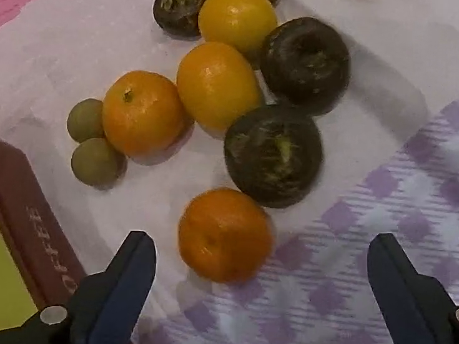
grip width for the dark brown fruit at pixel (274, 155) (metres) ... 0.04
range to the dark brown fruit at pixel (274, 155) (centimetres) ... 15
